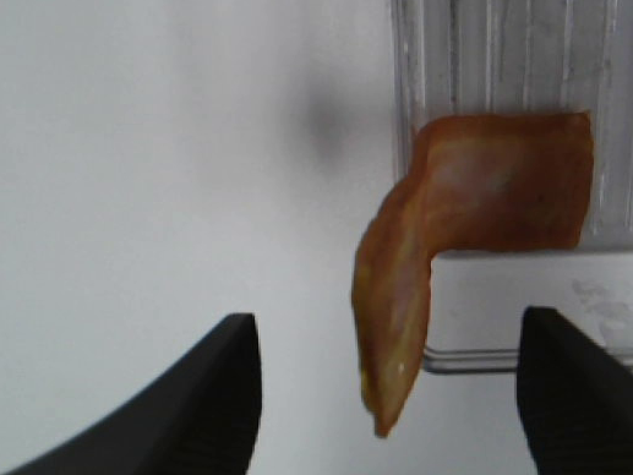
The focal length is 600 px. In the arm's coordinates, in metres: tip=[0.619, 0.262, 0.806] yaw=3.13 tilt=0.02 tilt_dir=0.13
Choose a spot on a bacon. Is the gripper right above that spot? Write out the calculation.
Bacon: at (453, 214)
Going straight down, the gripper lands at: (385, 353)
Gap right in the image ≈ 0.021 m
Gap up in the image ≈ 0.001 m
Image right, in the arm's axes = (cos(yaw), sin(yaw)) = (cos(3.13), sin(3.13)) = (-1.000, 0.012)
Image up, in the arm's axes = (-sin(yaw), cos(yaw)) = (-0.012, -1.000)
Move = gap right × image right + gap up × image up = 0.021 × (-1.000, 0.012) + 0.001 × (-0.012, -1.000) = (-0.021, -0.001) m
New position = tip + move = (0.619, 0.262) + (-0.021, -0.001) = (0.598, 0.261) m
Length of the move = √((-0.021)² + (-0.001)²) = 0.021 m
Lined up (within 0.02 m)? 0.021 ≥ 0.02, so no
